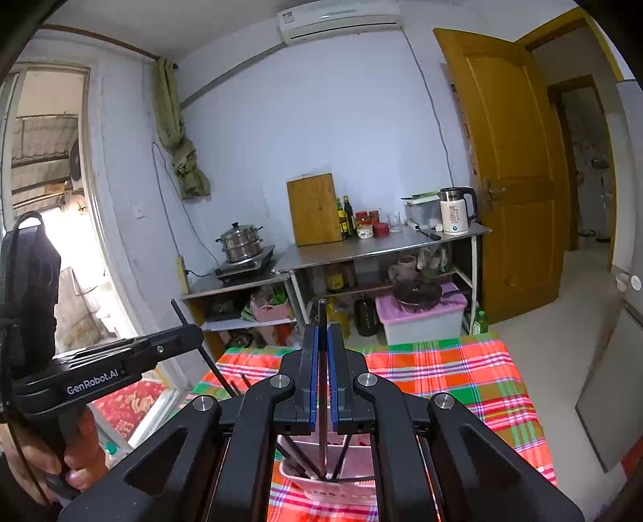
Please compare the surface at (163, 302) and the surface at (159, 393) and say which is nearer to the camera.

The surface at (163, 302) is closer to the camera.

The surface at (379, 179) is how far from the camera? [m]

The camera is 1.50 metres from the surface at (379, 179).

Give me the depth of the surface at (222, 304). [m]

Looks like 1.53 metres.

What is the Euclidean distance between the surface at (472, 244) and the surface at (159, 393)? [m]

Straight line: 2.34 metres.

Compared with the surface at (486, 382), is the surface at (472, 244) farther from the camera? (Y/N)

Y

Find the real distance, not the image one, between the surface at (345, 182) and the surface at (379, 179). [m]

Approximately 0.23 metres.

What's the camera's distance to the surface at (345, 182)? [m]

Maybe 1.53 metres.

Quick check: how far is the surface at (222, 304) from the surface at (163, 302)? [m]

About 0.41 metres apart.

